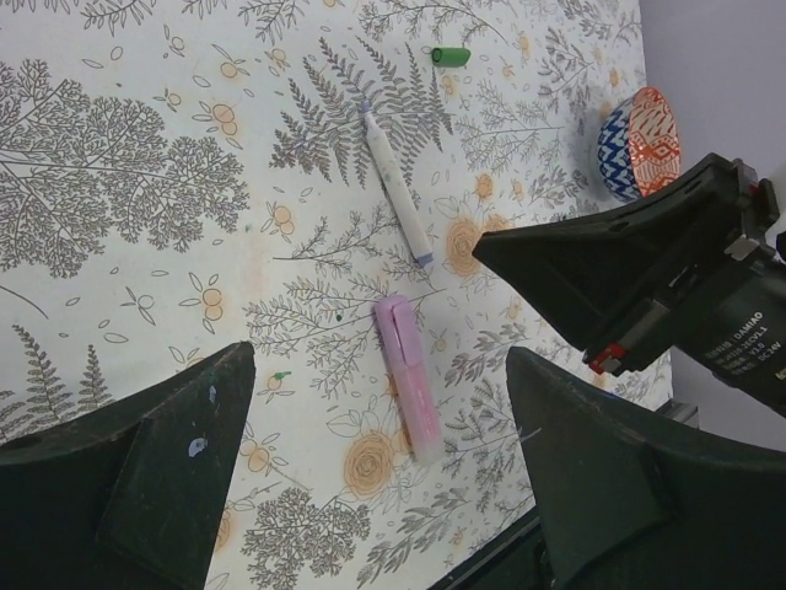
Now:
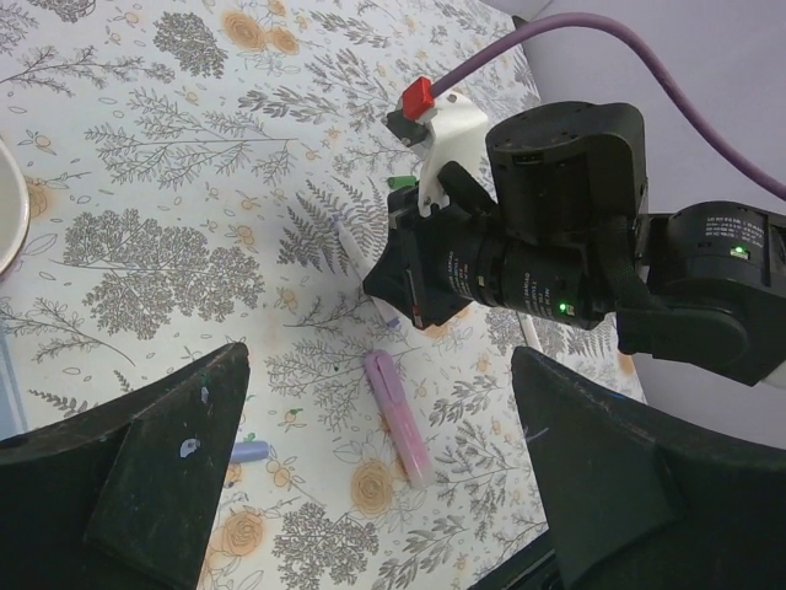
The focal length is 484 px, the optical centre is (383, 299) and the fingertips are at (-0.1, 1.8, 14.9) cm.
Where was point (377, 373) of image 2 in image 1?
[391, 326]
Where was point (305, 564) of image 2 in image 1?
[281, 560]
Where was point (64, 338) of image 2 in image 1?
out of view
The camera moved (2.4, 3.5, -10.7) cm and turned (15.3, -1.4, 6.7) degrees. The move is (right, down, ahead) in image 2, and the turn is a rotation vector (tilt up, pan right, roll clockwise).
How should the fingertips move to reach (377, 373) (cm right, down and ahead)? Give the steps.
In image 1: (391, 326)
Lens distortion: small
With the camera's turn undone = (391, 326) rotated by (-15.3, 1.4, -6.7) degrees = (415, 459)
Parallax in y = 459 - 373 = 86 px
Pixels from centre = 459 - 299 = 160 px
Depth = (focal length * move down - pixels from centre * move ahead) / parallax = (484 * 3.5 - 160 * (-10.7)) / 86 = (1694 - (-1712)) / 86 = 3406 / 86 = 39.6 cm
Right of the camera = (x - centre x) * depth / focal length = (377 - 383) * 39.6 / 484 = -0.5 cm
Down from the camera = (y - centre y) * depth / focal length = (373 - 299) * 39.6 / 484 = 6.1 cm
From the fingertips = (right, down, depth) - fingertips = (-0.5, 6.1, 39.6) - (-0.1, 1.8, 14.9) = (-0.4, 4.3, 24.7) cm
Between the fingers? no
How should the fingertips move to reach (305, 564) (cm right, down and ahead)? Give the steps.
In image 1: (281, 560)
Lens distortion: small
With the camera's turn undone = (281, 560) rotated by (-15.3, 1.4, -6.7) degrees = (319, 771)
Parallax in y = 771 - 564 = 207 px
Pixels from centre = 771 - 299 = 472 px
Depth = (focal length * move down - pixels from centre * move ahead) / parallax = (484 * 3.5 - 472 * (-10.7)) / 207 = (1694 - (-5050.4)) / 207 = 6744.4 / 207 = 32.6 cm
Right of the camera ~ -5.3 cm
Down from the camera ~ 18.1 cm
From the fingertips = (right, down, depth) - fingertips = (-5.3, 18.1, 32.6) - (-0.1, 1.8, 14.9) = (-5.2, 16.3, 17.7) cm
Between the fingers? no
